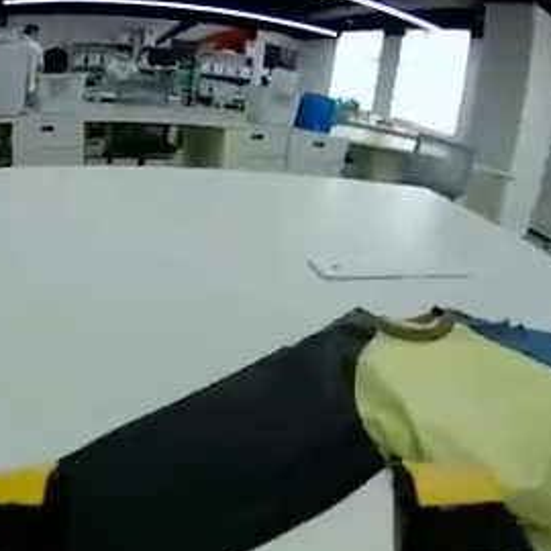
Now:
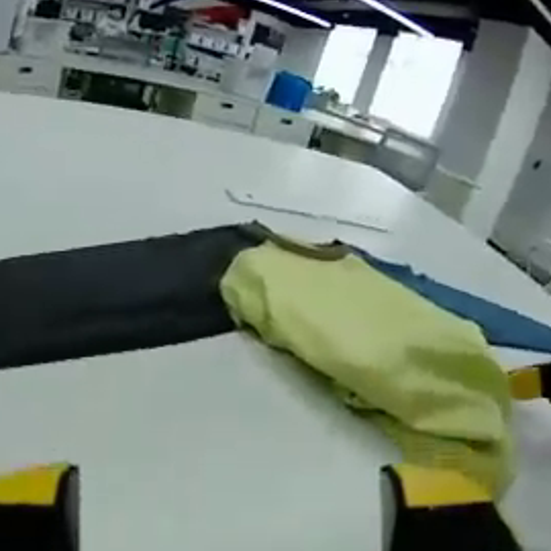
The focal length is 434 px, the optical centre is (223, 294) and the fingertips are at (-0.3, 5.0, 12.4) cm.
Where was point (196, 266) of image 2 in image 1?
[329, 393]
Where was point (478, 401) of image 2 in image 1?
out of view
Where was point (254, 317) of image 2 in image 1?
[402, 448]
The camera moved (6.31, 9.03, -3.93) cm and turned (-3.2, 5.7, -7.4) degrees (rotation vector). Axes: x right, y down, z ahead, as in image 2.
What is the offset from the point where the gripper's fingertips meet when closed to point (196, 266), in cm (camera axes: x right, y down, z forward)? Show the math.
Same point in image 1: (329, 393)
Lens distortion: small
Corrected for the turn = (329, 393) rotated by (3.2, -5.7, 7.4) degrees = (272, 376)
Disparity in y = 376 - 266 = 110 px
Pixels from centre = 376 - 294 = 82 px
Depth = (focal length * move down - pixels from centre * move ahead) / disparity = (434 * 9.03 - 82 * (-3.93)) / 110 = (3919.02 - (-322.26)) / 110 = 4241.28 / 110 = 38.6 cm
Right of the camera = (x - centre x) * depth / focal length = (196 - 223) * 38.6 / 434 = -2.4 cm
Down from the camera = (y - centre y) * depth / focal length = (266 - 294) * 38.6 / 434 = -2.5 cm
From the fingertips = (right, down, depth) - fingertips = (-2.4, -2.5, 38.6) - (-0.3, 5.0, 12.4) = (-2.1, -7.5, 26.2) cm
Between the fingers? no
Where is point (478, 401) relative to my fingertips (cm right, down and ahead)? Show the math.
Same point in image 1: out of view, so can't triangulate
Depth ~ 25.1 cm
Right of the camera ~ 17.3 cm
Down from the camera ~ 7.2 cm
From the fingertips = (right, down, depth) - fingertips = (17.3, 7.2, 25.1) - (-0.3, 5.0, 12.4) = (17.6, 2.2, 12.7) cm
Between the fingers? no
